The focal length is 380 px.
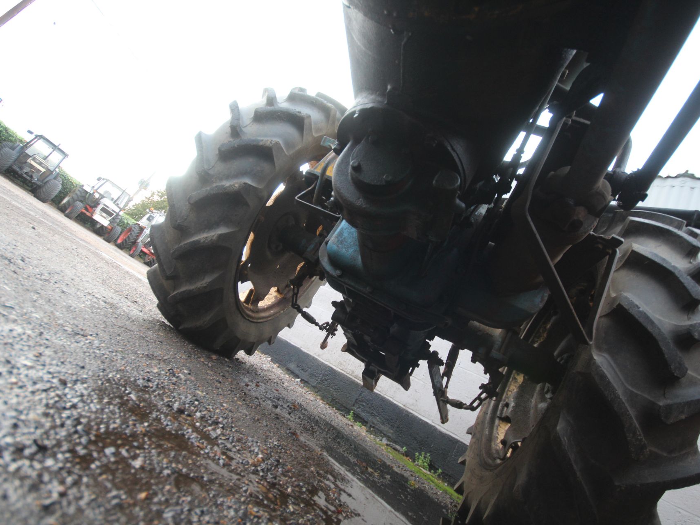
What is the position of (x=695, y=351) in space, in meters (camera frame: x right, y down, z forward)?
(0.95, 0.25, 1.07)

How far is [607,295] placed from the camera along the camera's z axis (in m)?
1.18

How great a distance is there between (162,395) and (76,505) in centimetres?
51

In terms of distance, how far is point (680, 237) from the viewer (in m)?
1.30

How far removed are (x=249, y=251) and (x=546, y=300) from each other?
153cm

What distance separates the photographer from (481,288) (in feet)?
4.14

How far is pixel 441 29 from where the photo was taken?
0.61 m

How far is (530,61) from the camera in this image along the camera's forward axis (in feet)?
2.37

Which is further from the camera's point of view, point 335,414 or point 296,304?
point 335,414

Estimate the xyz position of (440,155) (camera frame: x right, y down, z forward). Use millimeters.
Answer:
(207, -247, 879)

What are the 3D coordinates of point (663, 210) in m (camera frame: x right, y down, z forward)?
(2.72, -0.45, 3.37)

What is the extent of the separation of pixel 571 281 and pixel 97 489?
1.39 metres

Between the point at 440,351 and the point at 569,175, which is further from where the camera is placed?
the point at 440,351

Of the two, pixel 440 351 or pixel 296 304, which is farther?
pixel 440 351

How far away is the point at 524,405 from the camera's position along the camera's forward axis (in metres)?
1.92

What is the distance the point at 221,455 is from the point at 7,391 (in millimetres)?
441

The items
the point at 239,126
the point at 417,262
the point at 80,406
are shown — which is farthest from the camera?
the point at 239,126

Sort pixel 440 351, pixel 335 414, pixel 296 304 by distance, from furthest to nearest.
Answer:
pixel 440 351 → pixel 335 414 → pixel 296 304

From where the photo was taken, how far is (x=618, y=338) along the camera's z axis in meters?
1.07

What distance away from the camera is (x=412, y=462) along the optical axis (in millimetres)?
3118

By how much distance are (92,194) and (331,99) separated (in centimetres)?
1287

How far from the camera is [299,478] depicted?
1045 mm

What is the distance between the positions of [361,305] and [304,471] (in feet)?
2.05
